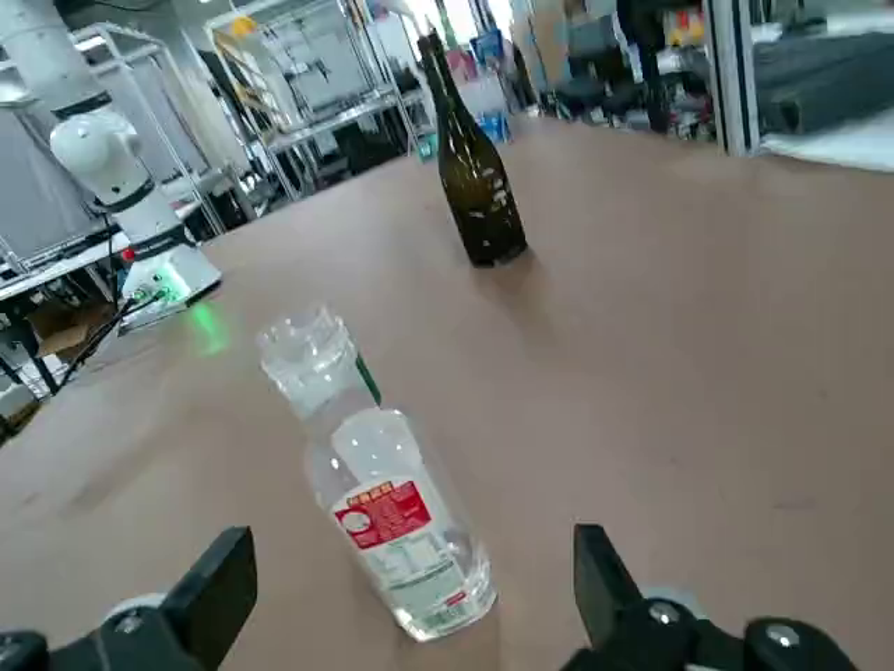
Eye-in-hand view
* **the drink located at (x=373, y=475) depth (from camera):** 24.1 centimetres
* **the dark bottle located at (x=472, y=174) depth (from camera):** 69.2 centimetres
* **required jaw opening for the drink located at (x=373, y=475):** 5.4 centimetres
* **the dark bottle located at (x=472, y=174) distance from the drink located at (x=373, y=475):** 53.0 centimetres
